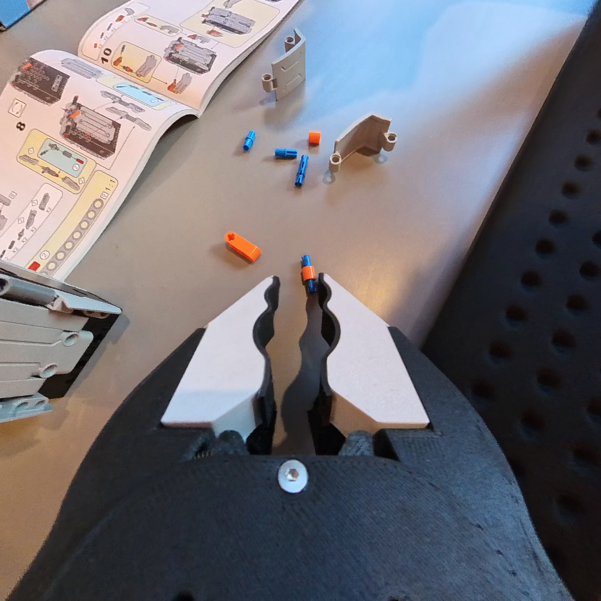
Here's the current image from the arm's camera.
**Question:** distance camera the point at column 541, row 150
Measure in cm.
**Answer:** 15.6 centimetres or so.

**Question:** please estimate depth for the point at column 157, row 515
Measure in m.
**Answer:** Depth: 0.045 metres.

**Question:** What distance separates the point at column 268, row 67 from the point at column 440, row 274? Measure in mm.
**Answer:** My estimate is 210 millimetres.

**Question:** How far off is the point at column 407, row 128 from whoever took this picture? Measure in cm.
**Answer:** 18.4 centimetres from the camera.

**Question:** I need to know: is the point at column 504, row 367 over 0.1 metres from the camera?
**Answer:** Yes

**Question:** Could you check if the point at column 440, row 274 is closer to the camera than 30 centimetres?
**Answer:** Yes

